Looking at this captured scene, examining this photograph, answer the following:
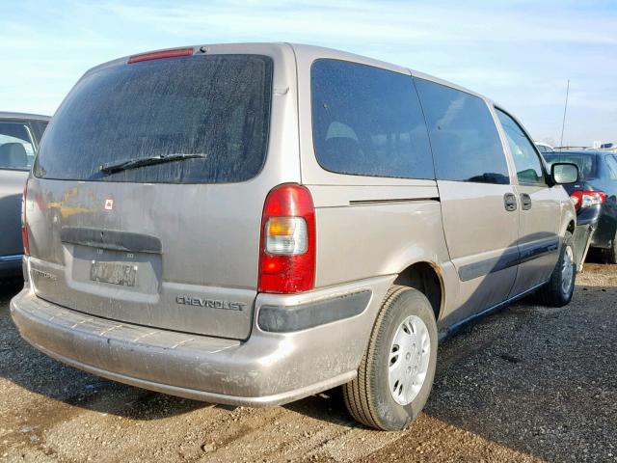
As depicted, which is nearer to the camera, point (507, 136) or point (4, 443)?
point (4, 443)

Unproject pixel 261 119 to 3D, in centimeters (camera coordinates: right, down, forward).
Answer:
(-19, -47, 252)

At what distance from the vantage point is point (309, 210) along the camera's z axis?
8.07 ft

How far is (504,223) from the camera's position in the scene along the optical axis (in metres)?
4.16

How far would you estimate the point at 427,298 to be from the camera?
3.47 metres

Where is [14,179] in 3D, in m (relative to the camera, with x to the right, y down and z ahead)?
(-2.56, -0.45, 5.28)

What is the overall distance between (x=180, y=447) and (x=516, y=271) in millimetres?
2728

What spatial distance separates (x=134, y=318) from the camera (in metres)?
2.68

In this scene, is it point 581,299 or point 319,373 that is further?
point 581,299

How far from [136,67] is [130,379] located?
4.97ft

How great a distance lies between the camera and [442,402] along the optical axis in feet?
11.2

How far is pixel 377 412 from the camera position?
2.90 metres

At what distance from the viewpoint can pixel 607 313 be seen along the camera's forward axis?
17.7 feet

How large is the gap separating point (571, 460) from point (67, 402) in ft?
8.60

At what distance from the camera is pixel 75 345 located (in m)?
2.73

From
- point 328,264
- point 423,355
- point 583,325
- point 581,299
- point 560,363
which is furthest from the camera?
point 581,299

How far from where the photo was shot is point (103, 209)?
2.77m

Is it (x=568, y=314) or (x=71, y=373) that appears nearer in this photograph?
(x=71, y=373)

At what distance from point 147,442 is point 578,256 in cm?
521

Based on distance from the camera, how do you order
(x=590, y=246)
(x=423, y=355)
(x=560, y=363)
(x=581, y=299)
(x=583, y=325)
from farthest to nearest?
1. (x=590, y=246)
2. (x=581, y=299)
3. (x=583, y=325)
4. (x=560, y=363)
5. (x=423, y=355)

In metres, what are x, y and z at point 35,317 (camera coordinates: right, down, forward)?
(-1.34, 0.42, 2.97)

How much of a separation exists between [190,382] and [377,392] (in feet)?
3.02

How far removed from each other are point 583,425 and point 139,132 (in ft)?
8.68
